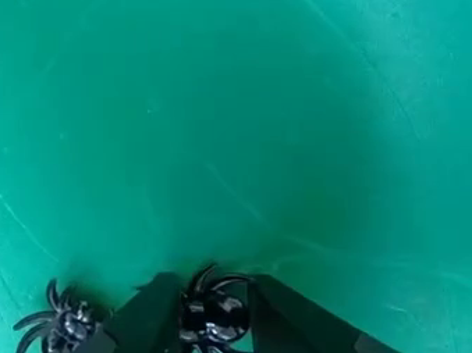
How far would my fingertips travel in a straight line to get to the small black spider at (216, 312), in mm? 10 mm, roughly.
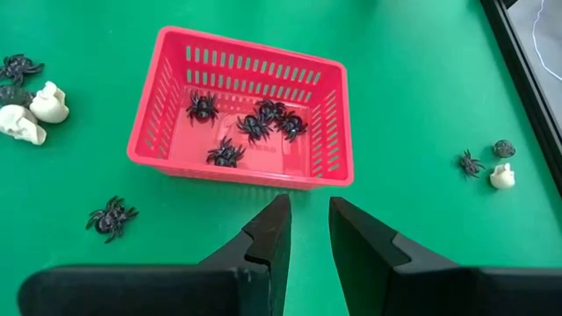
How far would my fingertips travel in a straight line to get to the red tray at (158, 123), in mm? 154 mm, roughly.
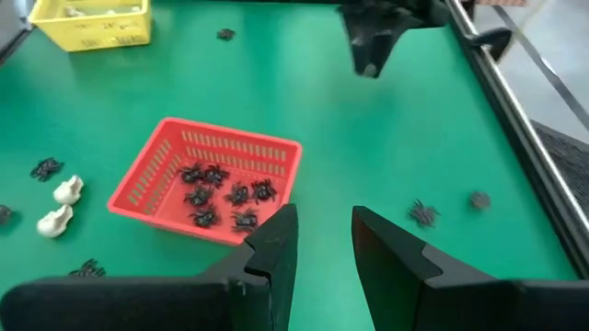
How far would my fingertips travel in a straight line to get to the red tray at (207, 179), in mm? 254 mm, roughly.
